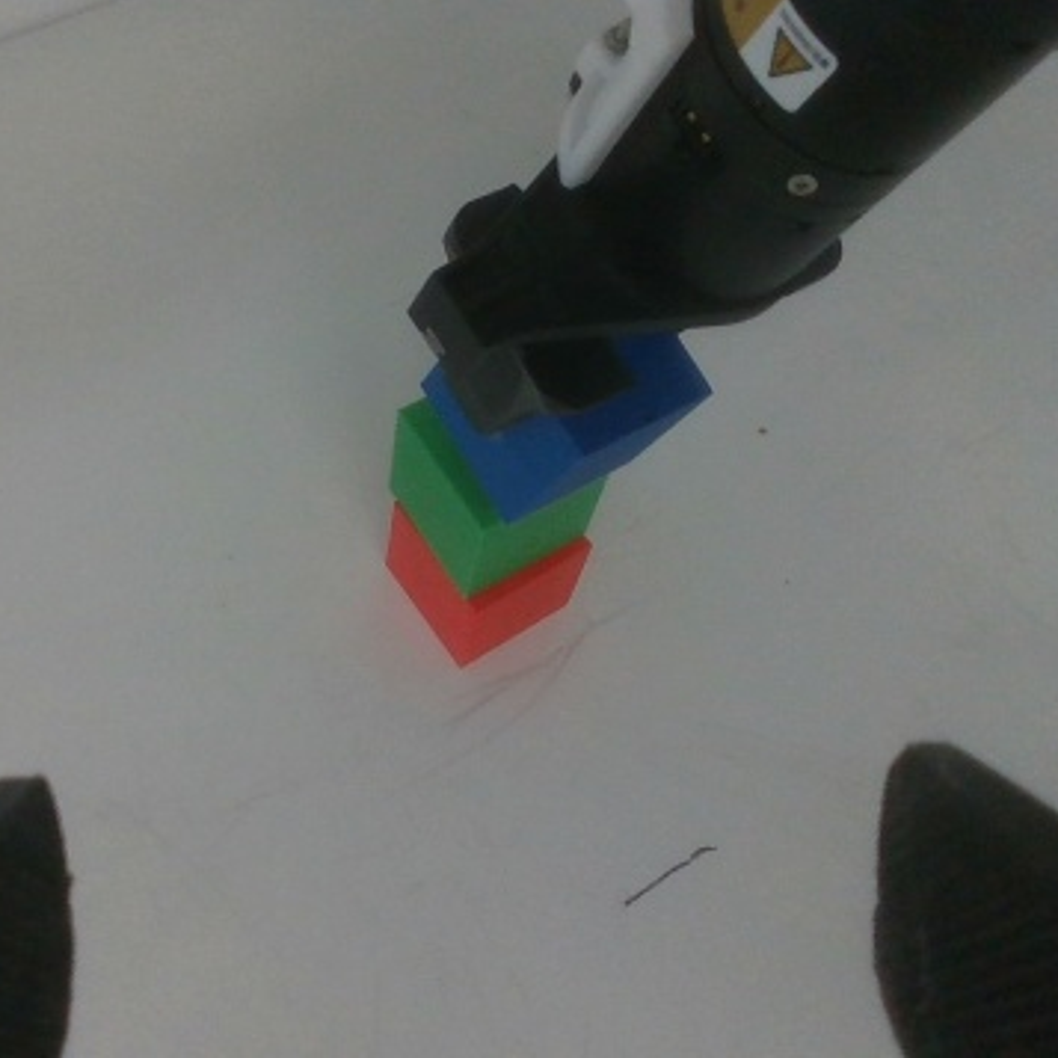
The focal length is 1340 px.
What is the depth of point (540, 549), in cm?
44.4
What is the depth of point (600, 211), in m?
0.302
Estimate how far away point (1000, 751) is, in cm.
49.2
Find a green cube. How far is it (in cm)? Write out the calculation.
Pixel: (484, 543)
Endpoints: (392, 475), (558, 547)
Span in the image = sqrt((558 - 392)^2 + (547 - 475)^2) = 181 px
Physical span: about 6.0 cm
Depth = focal length * physical span / span in the image = 1340 * 6.0 / 181 = 44.4 cm
